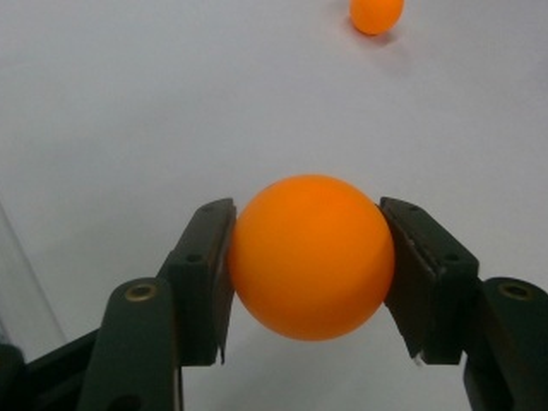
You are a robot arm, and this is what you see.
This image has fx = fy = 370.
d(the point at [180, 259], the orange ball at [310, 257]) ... 2.5 centimetres.
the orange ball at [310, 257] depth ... 6.8 centimetres.
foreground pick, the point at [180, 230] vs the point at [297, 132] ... The point at [180, 230].
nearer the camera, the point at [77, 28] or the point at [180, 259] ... The point at [180, 259].
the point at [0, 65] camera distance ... 21.5 centimetres.
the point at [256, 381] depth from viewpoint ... 16.2 centimetres.
